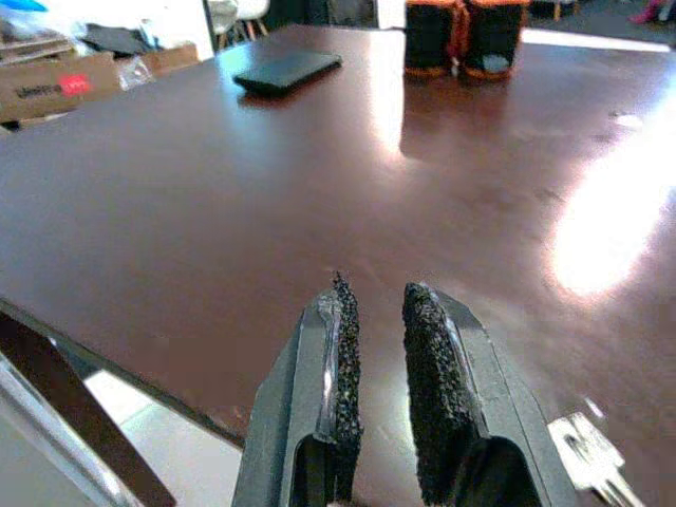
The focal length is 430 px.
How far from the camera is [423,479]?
0.081 m

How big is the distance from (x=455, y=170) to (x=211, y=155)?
210mm

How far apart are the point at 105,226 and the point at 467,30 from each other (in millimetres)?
441

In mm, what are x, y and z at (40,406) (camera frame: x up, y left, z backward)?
(-196, 365, -539)

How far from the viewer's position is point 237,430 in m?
0.173

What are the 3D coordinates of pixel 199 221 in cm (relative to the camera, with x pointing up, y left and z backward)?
(1.9, 9.4, -30.0)

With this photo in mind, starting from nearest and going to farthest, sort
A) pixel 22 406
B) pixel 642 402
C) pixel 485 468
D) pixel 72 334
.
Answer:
pixel 485 468 < pixel 642 402 < pixel 72 334 < pixel 22 406

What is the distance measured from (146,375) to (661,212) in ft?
1.032

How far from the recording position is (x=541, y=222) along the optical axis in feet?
0.896

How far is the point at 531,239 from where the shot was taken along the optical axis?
259mm

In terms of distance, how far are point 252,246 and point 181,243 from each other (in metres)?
0.049

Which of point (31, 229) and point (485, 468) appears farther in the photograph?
point (31, 229)

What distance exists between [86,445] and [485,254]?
59.7 centimetres

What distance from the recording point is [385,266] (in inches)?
9.71

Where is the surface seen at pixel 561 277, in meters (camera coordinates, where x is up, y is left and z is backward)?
(-0.016, -0.122, -0.232)

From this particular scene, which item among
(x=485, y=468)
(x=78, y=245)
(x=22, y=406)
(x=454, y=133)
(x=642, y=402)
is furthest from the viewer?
(x=22, y=406)

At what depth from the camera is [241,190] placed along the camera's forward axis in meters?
0.331

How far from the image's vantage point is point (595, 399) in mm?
170

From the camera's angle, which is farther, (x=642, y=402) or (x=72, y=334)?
(x=72, y=334)

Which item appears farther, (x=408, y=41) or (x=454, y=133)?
(x=408, y=41)

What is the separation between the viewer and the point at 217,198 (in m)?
0.324

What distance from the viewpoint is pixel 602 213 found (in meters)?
0.276

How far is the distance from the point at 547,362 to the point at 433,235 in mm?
105
